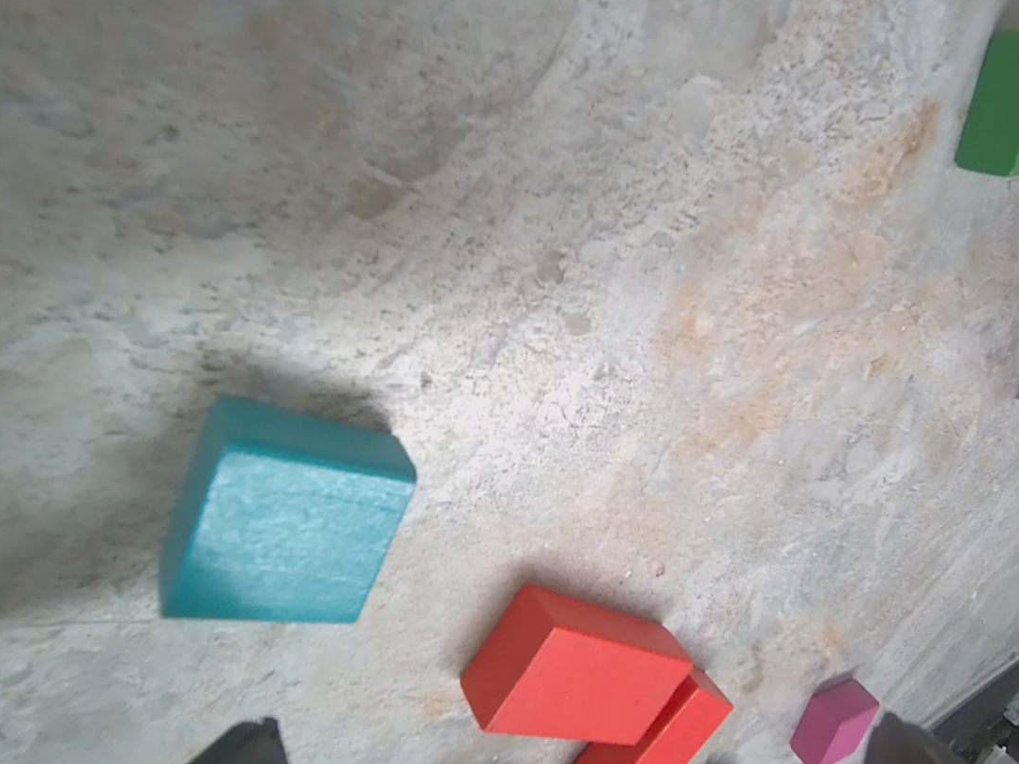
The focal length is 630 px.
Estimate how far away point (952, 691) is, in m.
0.391
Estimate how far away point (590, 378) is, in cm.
13.3
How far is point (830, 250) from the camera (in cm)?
15.6
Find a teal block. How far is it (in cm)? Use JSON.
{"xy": [286, 515], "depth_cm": 9.4}
